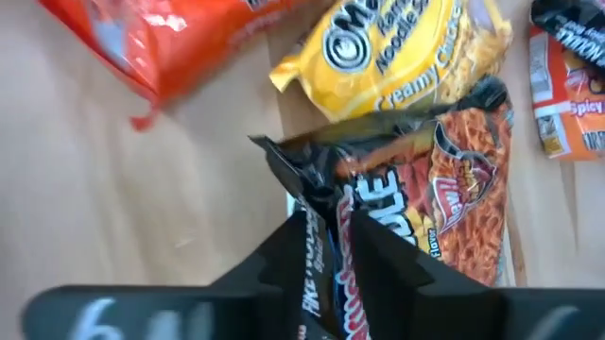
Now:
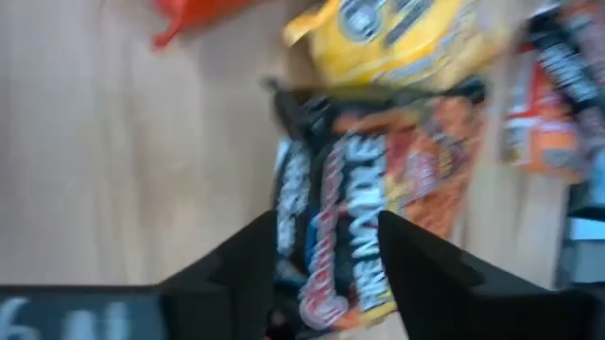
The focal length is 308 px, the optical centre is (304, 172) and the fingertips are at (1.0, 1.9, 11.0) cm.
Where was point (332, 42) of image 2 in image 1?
[322, 79]
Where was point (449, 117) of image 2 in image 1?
[465, 132]
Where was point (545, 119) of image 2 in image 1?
[577, 102]
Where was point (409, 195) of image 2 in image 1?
[440, 226]
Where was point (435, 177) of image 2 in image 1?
[464, 202]
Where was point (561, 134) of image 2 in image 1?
[598, 115]
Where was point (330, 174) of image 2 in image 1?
[344, 223]
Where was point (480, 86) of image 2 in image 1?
[493, 89]
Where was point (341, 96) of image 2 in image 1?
[339, 139]
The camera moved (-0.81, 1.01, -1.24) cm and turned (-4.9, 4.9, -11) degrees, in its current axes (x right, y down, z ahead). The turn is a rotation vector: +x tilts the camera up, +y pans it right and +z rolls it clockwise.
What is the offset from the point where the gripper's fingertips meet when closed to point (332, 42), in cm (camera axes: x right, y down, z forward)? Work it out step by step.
Match in image 1: (322, 79)
Lens distortion: small
Without the rotation = (322, 79) rotated by (4.9, -4.9, 11) degrees = (316, 53)
Disparity in x = 316 - 332 = -16 px
Pixels from centre = 316 - 304 = 12 px
Depth = (focal length × move right - pixels from centre × move ahead) / disparity = (308 × (-0.81) - 12 × (-1.24)) / (-16) = (-249.48 - (-14.88)) / (-16) = -234.6 / (-16) = 14.7 cm
Right of the camera = (x - centre x) × depth / focal length = (332 - 304) × 14.7 / 308 = 1.3 cm
Down from the camera = (y - centre y) × depth / focal length = (42 - 172) × 14.7 / 308 = -6.2 cm
From the fingertips = (right, down, depth) - fingertips = (1.3, -6.2, 14.7) - (1.0, 1.9, 11.0) = (0.3, -8.1, 3.7) cm
Between the fingers? no
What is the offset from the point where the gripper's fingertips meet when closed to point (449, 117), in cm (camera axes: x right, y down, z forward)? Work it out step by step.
Match in image 1: (465, 132)
Lens distortion: small
Without the rotation = (465, 132) rotated by (4.9, -4.9, 11) degrees = (441, 135)
Disparity in y = 135 - 117 = 18 px
Pixels from centre = 135 - 172 = -37 px
Depth = (focal length × move down - pixels from centre × move ahead) / disparity = (308 × 1.01 - (-37) × (-1.24)) / 18 = (311.08 - 45.88) / 18 = 265.2 / 18 = 14.7 cm
Right of the camera = (x - centre x) × depth / focal length = (449 - 304) × 14.7 / 308 = 6.9 cm
Down from the camera = (y - centre y) × depth / focal length = (117 - 172) × 14.7 / 308 = -2.6 cm
From the fingertips = (right, down, depth) - fingertips = (6.9, -2.6, 14.7) - (1.0, 1.9, 11.0) = (5.9, -4.5, 3.7) cm
Between the fingers? no
